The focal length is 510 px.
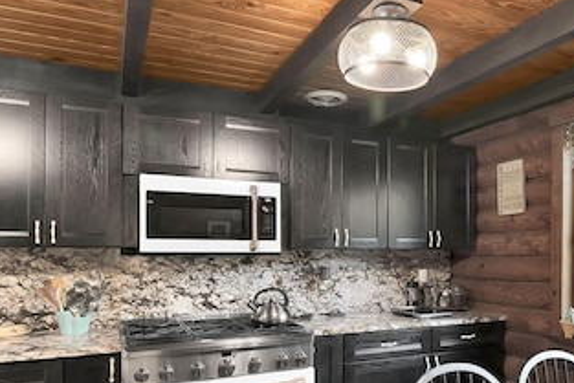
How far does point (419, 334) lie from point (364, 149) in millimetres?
1322

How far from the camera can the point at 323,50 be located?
230 cm

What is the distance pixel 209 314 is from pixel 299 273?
676mm

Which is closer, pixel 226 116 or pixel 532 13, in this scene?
pixel 532 13

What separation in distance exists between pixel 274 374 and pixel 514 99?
223 centimetres

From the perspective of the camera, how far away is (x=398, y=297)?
3.87 metres

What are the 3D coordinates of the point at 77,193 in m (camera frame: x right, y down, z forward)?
(-1.10, 0.03, 2.97)

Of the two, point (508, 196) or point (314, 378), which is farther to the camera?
point (508, 196)

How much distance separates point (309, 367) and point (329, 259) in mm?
1070

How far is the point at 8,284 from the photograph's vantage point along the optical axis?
3.07 m

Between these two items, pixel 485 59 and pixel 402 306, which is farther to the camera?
pixel 402 306

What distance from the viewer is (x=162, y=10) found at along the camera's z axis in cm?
232

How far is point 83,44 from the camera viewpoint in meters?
2.75

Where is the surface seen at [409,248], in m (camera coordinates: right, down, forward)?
(0.91, 0.42, 3.57)

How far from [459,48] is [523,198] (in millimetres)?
1275

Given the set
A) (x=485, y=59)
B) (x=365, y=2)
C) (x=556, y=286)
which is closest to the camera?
(x=365, y=2)

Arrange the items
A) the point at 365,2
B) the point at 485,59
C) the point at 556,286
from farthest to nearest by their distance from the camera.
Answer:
the point at 556,286 → the point at 485,59 → the point at 365,2

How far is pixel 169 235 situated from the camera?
9.95 feet

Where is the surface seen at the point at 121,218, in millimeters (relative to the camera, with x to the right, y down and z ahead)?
(-894, 169, 3008)

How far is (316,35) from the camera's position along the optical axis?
2.36 metres

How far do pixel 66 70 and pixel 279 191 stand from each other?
1.32 meters

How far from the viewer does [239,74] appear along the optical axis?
3.05 m

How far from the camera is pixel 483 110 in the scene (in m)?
3.37
